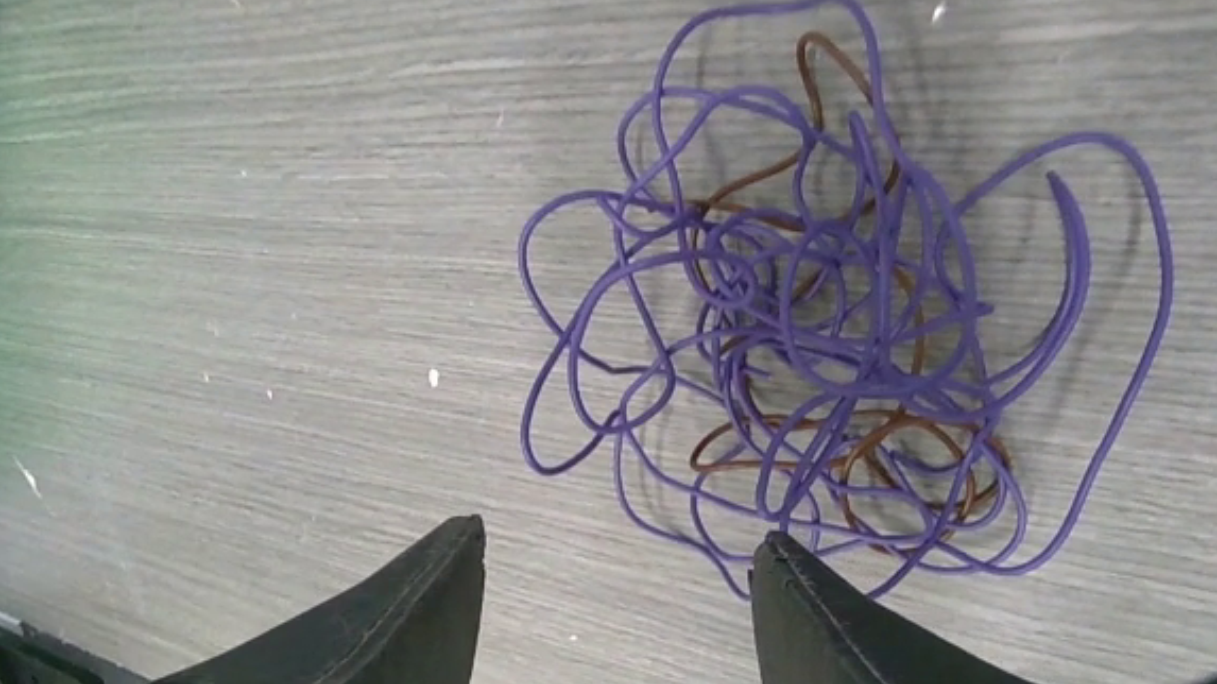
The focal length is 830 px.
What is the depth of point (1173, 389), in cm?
17.4
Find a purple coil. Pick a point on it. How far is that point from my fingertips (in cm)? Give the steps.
Where the fingertips would meet: at (614, 541), depth: about 14.9 cm
Purple coil: at (827, 302), depth: about 20.1 cm
Forward = object depth - fingertip depth = 20.1 - 14.9 = 5.2 cm
Right of the fingertips: about 5.1 cm
Down from the fingertips: about -5.2 cm
Straight-line distance = sqrt(forward^2 + right^2 + down^2) = sqrt(5.2^2 + 5.1^2 + (-5.2)^2) = 8.9 cm
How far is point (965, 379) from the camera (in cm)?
19.2
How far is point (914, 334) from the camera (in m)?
0.19
